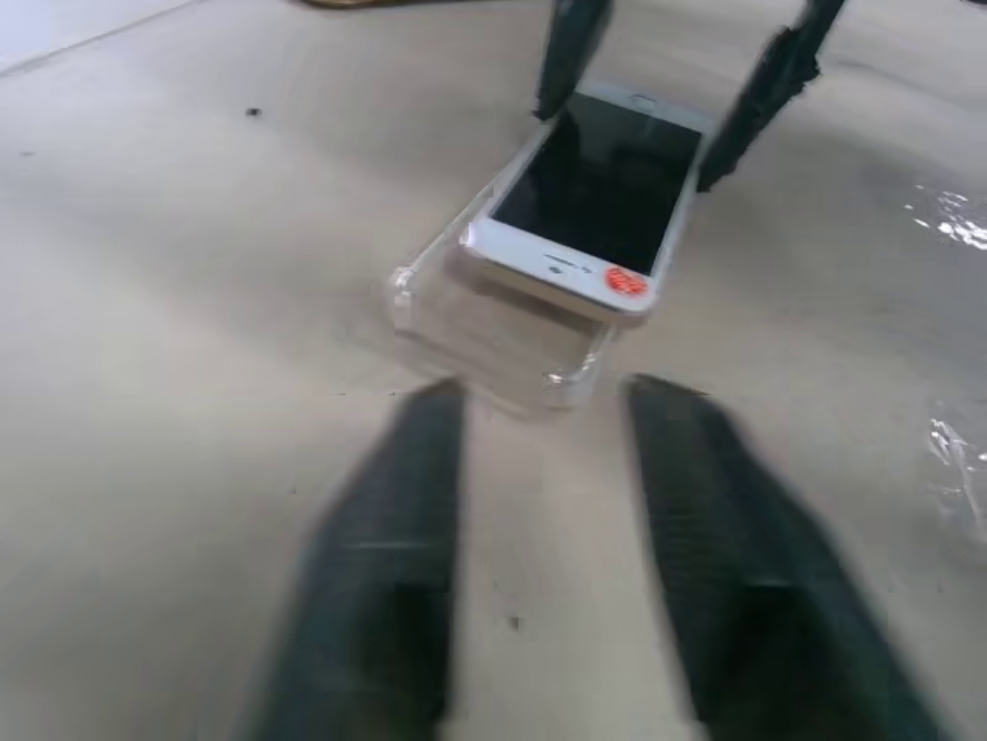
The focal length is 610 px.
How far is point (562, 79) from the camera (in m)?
0.205
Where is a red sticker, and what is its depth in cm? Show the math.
Location: (628, 284)
Opposite edges: (605, 274), (645, 290)
Apparent span = √((645 - 605)² + (290 - 274)²) = 43 px
Physical span ≈ 1.1 cm
Distance from the camera = focal length · physical span / apparent span = 610 · 1.1 / 43 = 15.6 cm
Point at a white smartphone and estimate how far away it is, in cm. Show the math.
Location: (583, 224)
Opposite edges: (511, 164), (682, 229)
Apparent span = √((682 - 511)² + (229 - 164)²) = 183 px
Physical span ≈ 5.6 cm
Distance from the camera = focal length · physical span / apparent span = 610 · 5.6 / 183 = 18.7 cm
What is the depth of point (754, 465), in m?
0.077
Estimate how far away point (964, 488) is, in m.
0.149
